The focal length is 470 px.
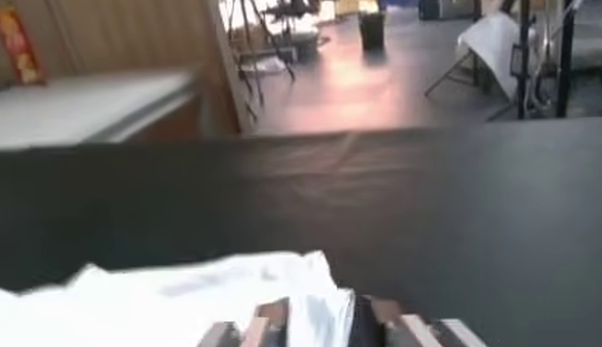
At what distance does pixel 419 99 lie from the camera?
3.259 meters

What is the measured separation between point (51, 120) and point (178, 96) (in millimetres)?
276

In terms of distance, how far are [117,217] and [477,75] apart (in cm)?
322.1

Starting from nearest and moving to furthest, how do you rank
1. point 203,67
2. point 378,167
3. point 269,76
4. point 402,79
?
point 378,167 < point 203,67 < point 402,79 < point 269,76

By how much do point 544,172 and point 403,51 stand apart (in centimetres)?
447.8

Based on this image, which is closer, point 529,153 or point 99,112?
point 529,153

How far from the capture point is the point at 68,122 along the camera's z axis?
0.868 m

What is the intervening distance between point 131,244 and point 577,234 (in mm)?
340

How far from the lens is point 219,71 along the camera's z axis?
1210 millimetres

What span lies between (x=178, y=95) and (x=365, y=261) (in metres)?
0.861

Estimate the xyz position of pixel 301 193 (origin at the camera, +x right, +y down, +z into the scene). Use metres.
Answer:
(0.000, 0.019, 0.421)

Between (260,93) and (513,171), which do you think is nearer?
(513,171)

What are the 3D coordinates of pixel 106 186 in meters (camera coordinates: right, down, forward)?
(-0.218, 0.015, 0.522)

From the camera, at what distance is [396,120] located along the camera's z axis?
9.713 ft

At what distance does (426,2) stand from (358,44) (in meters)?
1.348

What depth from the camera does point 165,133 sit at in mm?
1067

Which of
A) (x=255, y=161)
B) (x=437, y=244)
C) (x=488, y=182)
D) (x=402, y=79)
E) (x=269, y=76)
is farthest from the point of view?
(x=269, y=76)

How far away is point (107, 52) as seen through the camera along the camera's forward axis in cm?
146.2

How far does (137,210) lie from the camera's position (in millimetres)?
454

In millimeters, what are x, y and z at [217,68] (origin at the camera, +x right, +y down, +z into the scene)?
(-215, -270, 1220)

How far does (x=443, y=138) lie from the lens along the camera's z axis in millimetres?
470

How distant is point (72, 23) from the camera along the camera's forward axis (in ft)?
4.756

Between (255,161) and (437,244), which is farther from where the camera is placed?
(255,161)
